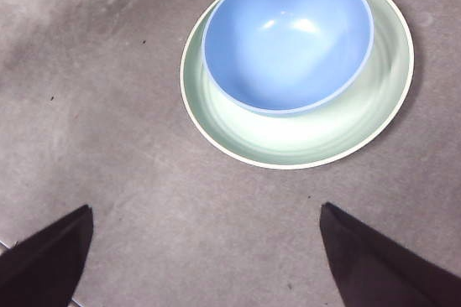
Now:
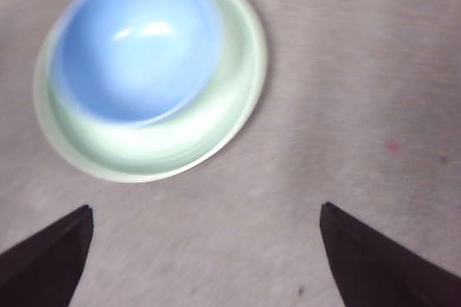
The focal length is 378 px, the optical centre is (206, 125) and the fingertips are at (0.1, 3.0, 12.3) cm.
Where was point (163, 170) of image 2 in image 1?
[283, 162]
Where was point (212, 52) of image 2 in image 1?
[359, 57]
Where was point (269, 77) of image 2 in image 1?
[411, 97]
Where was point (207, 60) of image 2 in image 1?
[352, 65]
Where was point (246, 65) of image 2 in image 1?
[391, 77]
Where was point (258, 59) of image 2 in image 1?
[406, 73]
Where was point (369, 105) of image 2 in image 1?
out of view
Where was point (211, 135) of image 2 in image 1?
[338, 140]
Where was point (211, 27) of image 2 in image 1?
[366, 34]
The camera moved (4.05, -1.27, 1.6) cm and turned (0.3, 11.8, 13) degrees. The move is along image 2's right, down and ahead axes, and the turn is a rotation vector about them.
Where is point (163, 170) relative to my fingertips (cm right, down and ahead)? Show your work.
In image 1: (283, 162)
Lens distortion: small
Without the rotation = (283, 162) rotated by (-0.3, -11.8, -13) degrees = (211, 154)
Shift in x = 211 - 163 = 48 px
Pixels from centre = 211 - 206 = 5 px
Depth = (focal length * move right - pixels from centre * move ahead) / shift = (378 * 4.05 - 5 * 1.6) / 48 = (1530.9 - 8) / 48 = 1522.9 / 48 = 31.7 cm
Right of the camera = (x - centre x) * depth / focal length = (163 - 206) * 31.7 / 378 = -3.6 cm
Down from the camera = (y - centre y) * depth / focal length = (170 - 125) * 31.7 / 378 = 3.8 cm
Offset = (right, down, depth) - fingertips = (-3.6, 3.8, 31.7) - (0.1, 3.0, 12.3) = (-3.7, 0.8, 19.4) cm
Between the fingers? no
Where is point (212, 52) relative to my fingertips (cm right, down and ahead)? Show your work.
In image 1: (359, 57)
Lens distortion: small
Without the rotation = (359, 57) rotated by (-0.3, -11.8, -13) degrees = (257, 40)
Shift in x = 257 - 212 = 45 px
Pixels from centre = 257 - 206 = 51 px
Depth = (focal length * move right - pixels from centre * move ahead) / shift = (378 * 4.05 - 51 * 1.6) / 45 = (1530.9 - 81.6) / 45 = 1449.3 / 45 = 32.2 cm
Right of the camera = (x - centre x) * depth / focal length = (212 - 206) * 32.2 / 378 = 0.5 cm
Down from the camera = (y - centre y) * depth / focal length = (52 - 125) * 32.2 / 378 = -6.2 cm
Offset = (right, down, depth) - fingertips = (0.5, -6.2, 32.2) - (0.1, 3.0, 12.3) = (0.4, -9.2, 19.9) cm
Between the fingers? no
